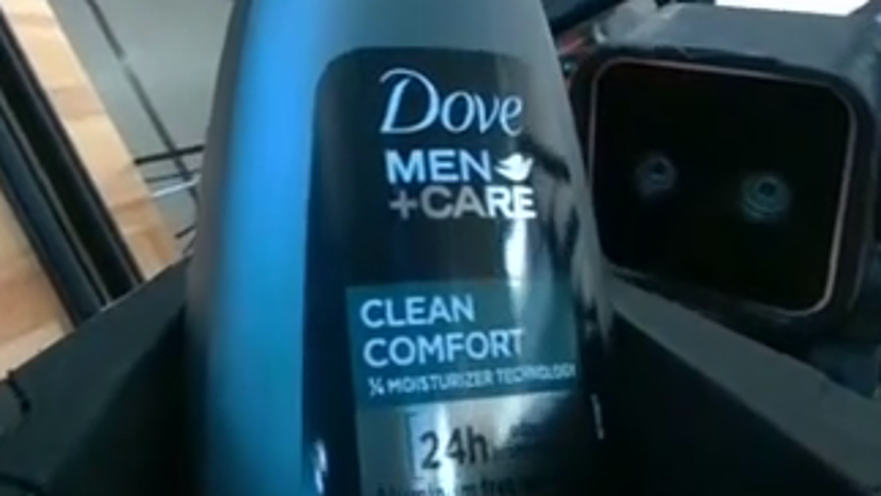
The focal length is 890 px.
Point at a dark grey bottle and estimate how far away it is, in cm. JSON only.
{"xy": [391, 284], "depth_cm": 8.4}
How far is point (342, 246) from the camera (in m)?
0.085
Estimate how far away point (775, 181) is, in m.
0.154
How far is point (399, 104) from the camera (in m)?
0.089
